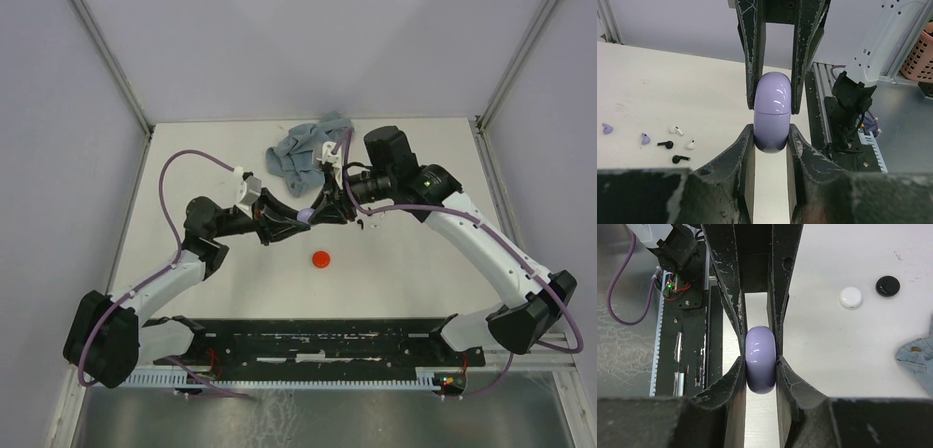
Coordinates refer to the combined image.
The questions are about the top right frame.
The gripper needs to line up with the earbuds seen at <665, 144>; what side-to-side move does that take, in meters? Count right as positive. -0.224
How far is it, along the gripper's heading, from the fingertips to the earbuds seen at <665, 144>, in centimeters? 13.6
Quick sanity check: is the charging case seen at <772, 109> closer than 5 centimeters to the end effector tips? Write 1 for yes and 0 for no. 1
